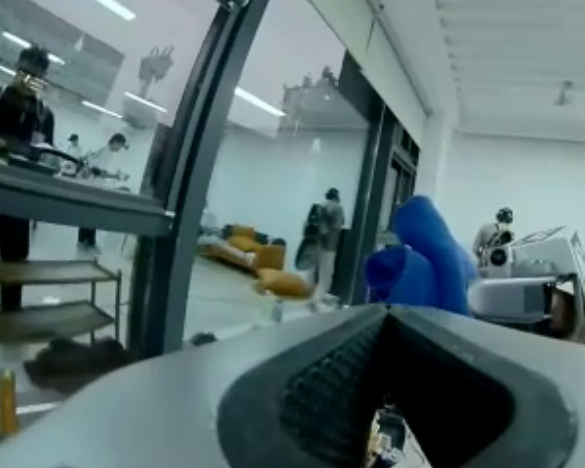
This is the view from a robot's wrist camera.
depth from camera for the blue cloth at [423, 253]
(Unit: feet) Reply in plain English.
Estimated at 0.5 ft.

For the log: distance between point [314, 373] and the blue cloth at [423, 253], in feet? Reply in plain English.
Close to 0.4 ft.

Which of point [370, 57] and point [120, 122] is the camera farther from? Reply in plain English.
Point [370, 57], it's more distant.

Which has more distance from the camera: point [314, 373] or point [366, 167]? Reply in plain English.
My answer is point [366, 167].

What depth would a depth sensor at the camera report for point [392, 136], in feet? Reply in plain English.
Estimated at 7.6 ft.

